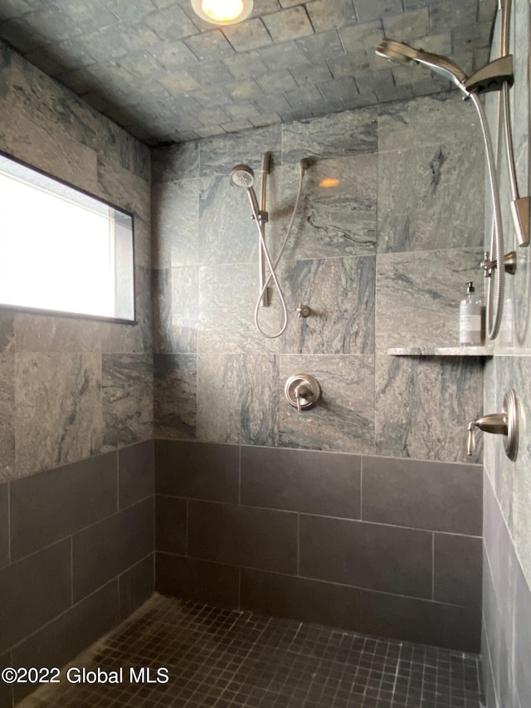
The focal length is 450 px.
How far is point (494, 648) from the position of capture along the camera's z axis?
4.27 ft

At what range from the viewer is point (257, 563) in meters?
2.02

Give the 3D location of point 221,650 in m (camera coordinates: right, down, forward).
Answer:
(-0.17, 1.17, 1.77)

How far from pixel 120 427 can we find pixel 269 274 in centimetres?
95

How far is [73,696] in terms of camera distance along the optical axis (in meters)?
1.53

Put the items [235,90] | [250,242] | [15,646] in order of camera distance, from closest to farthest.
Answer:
[15,646]
[235,90]
[250,242]

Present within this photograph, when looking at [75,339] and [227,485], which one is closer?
[75,339]

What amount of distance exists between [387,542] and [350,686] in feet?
1.69

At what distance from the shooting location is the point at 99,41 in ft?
4.83

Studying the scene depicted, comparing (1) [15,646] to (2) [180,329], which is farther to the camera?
(2) [180,329]

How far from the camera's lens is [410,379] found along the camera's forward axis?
180 centimetres

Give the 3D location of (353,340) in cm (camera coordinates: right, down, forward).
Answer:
(37, -6, 188)

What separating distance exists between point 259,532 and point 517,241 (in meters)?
1.57

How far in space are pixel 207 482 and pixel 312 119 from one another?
170cm

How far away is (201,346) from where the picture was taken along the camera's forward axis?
83.7 inches

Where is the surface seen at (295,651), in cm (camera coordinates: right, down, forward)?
(12, 118, 177)

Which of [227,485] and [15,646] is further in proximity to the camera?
[227,485]

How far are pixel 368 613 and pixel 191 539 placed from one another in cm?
85

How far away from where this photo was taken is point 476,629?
5.63 feet

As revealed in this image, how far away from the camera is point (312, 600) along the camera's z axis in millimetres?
1935

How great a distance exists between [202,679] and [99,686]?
1.20 feet

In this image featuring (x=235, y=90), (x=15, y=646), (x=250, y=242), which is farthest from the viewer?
(x=250, y=242)

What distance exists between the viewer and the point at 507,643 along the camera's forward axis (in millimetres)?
1083
